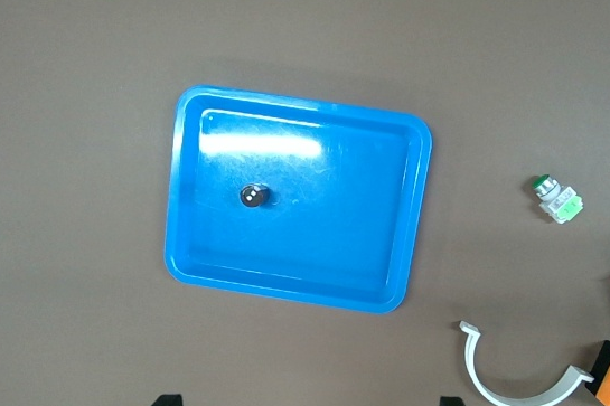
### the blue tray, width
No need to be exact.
33 centimeters

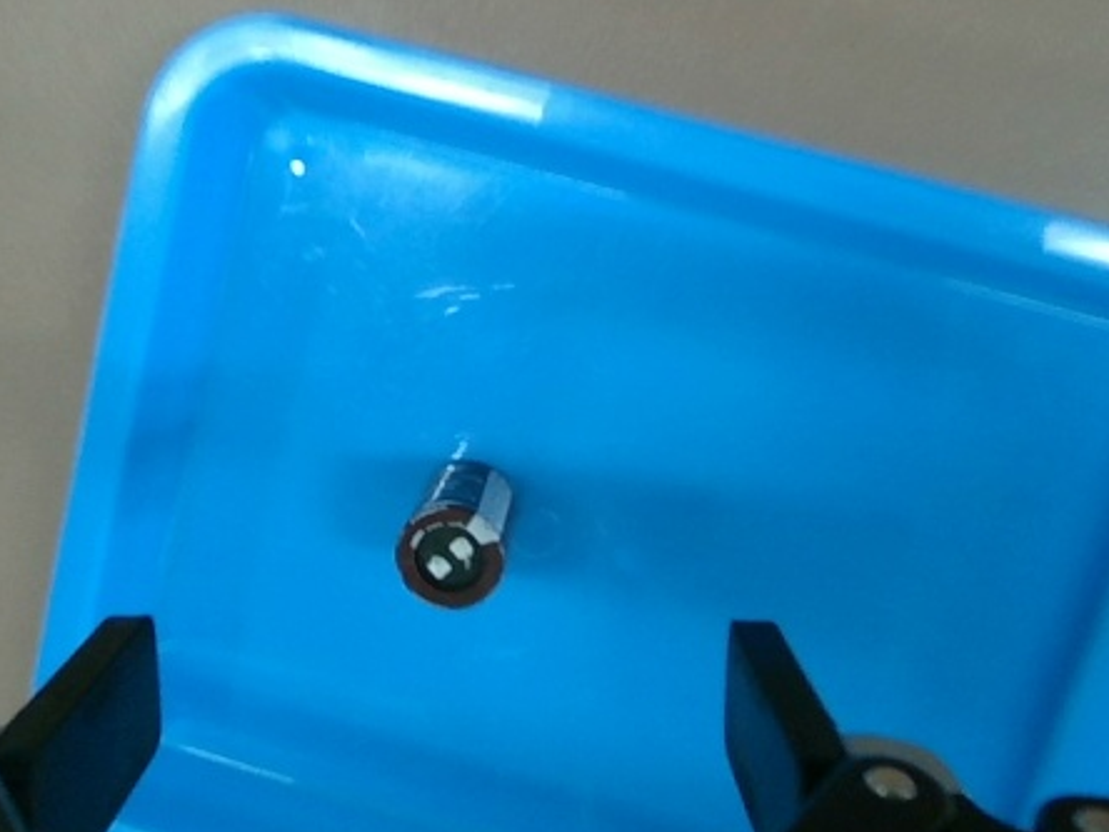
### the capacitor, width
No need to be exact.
3 centimeters

